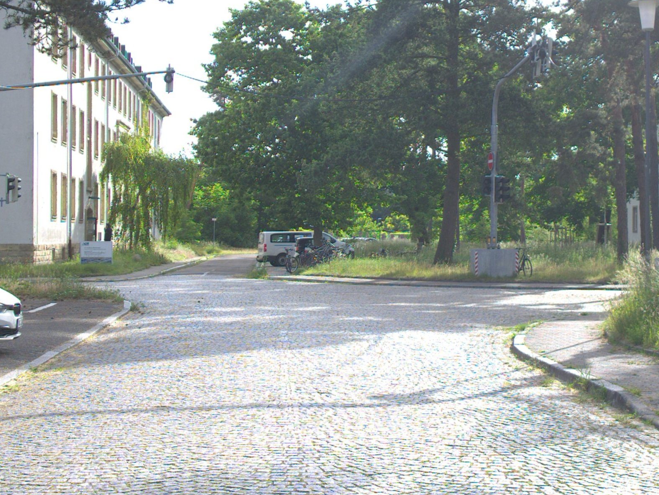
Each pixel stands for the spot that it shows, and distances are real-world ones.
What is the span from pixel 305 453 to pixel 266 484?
3.92ft

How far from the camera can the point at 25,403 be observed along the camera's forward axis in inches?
552

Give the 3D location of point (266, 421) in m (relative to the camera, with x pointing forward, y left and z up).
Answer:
(12.06, 0.53, -1.45)

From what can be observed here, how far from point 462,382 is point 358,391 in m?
1.69

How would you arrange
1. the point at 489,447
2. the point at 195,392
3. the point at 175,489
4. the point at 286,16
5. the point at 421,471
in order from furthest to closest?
the point at 286,16 > the point at 195,392 > the point at 489,447 > the point at 421,471 > the point at 175,489

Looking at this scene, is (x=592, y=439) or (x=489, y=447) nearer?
(x=489, y=447)

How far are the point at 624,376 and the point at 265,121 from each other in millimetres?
50696

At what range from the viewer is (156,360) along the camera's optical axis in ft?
59.4

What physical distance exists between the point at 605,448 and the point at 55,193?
51.5m

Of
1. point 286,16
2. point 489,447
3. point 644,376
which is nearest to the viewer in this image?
point 489,447

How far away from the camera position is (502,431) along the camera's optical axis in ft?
38.3

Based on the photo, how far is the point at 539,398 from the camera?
14286 mm

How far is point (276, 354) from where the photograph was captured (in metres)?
18.7

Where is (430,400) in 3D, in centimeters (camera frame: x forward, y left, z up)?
(1381, -97, -146)

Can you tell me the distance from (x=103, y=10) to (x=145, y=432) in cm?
1745

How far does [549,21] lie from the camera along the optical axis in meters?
48.2

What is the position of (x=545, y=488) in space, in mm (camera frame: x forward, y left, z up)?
(9031, -1355, -1497)

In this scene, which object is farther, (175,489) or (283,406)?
(283,406)

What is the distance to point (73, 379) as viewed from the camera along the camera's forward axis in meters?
16.3

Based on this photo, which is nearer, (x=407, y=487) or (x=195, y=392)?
(x=407, y=487)

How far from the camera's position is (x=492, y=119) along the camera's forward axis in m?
52.8

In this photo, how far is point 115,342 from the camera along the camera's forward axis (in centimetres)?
2191

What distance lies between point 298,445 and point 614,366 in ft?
23.6
